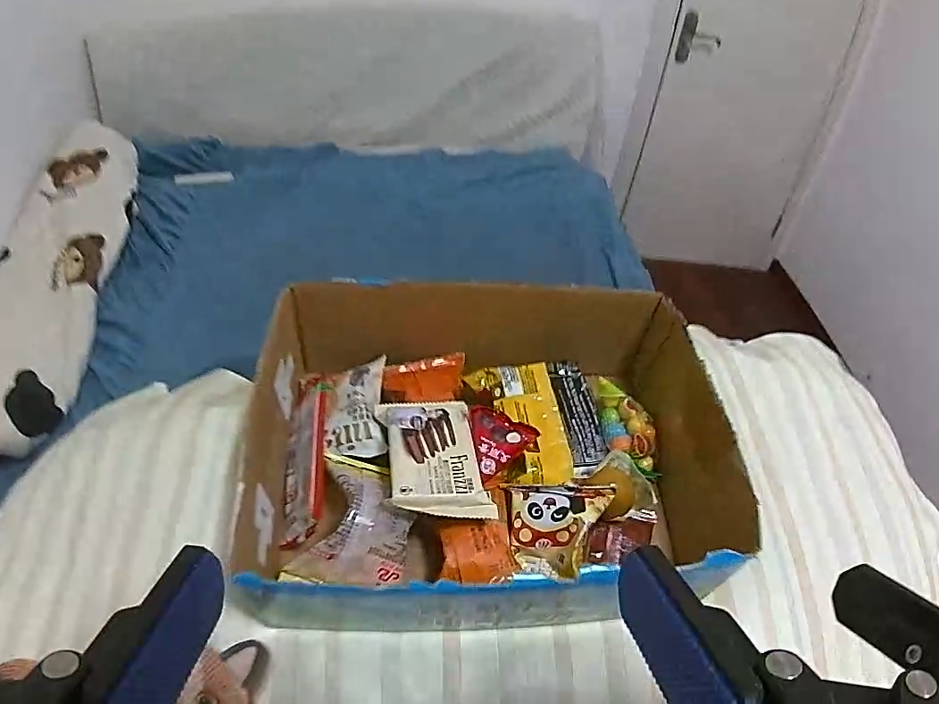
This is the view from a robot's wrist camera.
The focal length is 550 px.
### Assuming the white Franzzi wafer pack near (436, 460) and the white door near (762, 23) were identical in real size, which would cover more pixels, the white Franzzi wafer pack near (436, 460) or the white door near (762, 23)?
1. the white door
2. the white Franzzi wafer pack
2

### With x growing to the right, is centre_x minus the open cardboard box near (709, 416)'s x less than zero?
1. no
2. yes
2

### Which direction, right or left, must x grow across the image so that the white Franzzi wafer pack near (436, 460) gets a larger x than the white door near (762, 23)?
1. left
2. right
1

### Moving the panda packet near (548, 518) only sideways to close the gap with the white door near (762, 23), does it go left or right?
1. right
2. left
1

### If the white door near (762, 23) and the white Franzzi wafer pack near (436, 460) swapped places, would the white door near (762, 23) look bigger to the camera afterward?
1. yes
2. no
1

